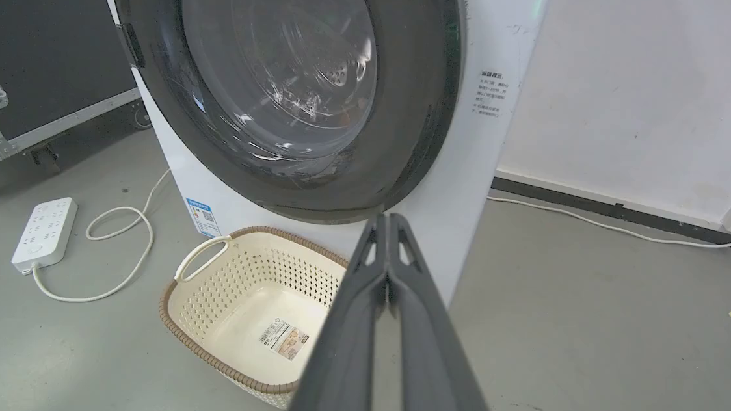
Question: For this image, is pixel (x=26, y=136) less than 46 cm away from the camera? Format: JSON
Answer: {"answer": false}

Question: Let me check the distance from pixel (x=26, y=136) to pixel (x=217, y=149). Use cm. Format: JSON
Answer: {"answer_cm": 82.2}

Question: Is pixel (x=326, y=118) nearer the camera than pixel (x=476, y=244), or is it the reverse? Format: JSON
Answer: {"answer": "pixel (x=326, y=118)"}

